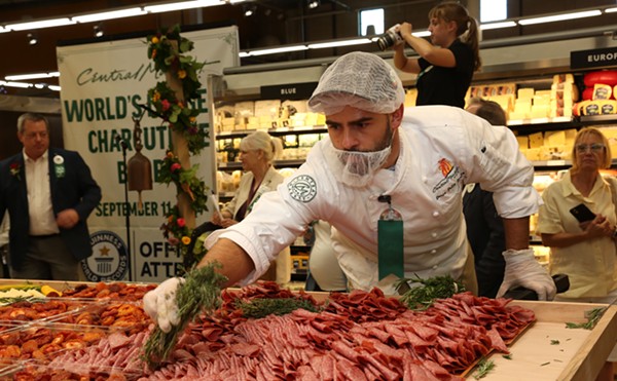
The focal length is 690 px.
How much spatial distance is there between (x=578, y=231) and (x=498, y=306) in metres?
2.78

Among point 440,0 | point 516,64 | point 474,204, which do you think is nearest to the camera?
point 474,204

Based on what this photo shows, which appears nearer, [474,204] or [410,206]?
[410,206]

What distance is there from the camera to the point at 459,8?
398 cm

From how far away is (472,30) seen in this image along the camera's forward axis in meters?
4.04

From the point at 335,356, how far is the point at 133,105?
273 inches

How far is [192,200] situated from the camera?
5.64m

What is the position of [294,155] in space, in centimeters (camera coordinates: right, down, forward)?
(-14, -36, 716)

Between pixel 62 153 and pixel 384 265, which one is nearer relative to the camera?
pixel 384 265

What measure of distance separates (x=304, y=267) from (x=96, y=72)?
357 centimetres

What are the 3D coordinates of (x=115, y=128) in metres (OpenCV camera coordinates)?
(-2.30, -0.74, 8.26)

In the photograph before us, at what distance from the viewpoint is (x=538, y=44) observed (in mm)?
5781

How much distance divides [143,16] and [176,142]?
9.03m

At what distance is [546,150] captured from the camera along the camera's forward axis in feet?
19.3

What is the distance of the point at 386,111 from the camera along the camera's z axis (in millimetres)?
2443

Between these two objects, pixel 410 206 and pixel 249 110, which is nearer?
pixel 410 206

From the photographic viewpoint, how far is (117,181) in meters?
8.33

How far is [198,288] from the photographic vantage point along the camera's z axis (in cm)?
188

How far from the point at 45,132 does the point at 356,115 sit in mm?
4152

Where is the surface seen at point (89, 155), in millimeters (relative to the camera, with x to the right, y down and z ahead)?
(-2669, -427, 8453)

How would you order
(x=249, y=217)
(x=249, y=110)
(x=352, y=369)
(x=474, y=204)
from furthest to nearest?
(x=249, y=110) → (x=474, y=204) → (x=249, y=217) → (x=352, y=369)

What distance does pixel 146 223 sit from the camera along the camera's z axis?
8094 mm

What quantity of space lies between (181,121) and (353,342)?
13.5 feet
